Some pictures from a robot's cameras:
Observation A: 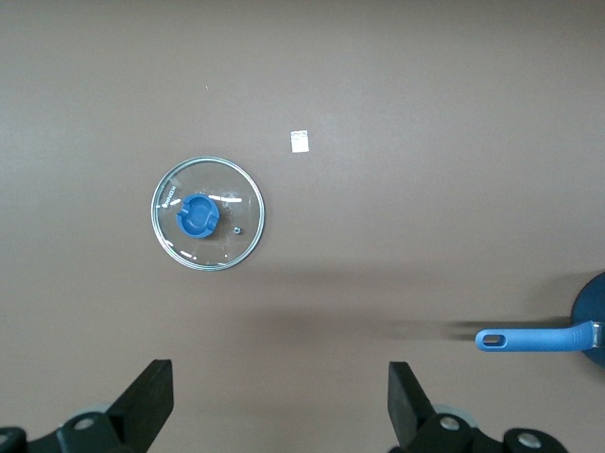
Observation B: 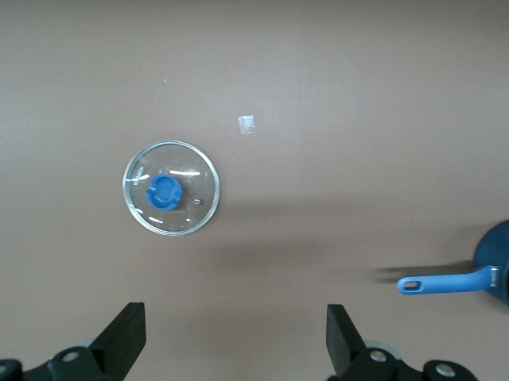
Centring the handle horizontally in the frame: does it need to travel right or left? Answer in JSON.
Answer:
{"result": "left"}
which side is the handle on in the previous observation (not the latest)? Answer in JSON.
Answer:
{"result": "right"}
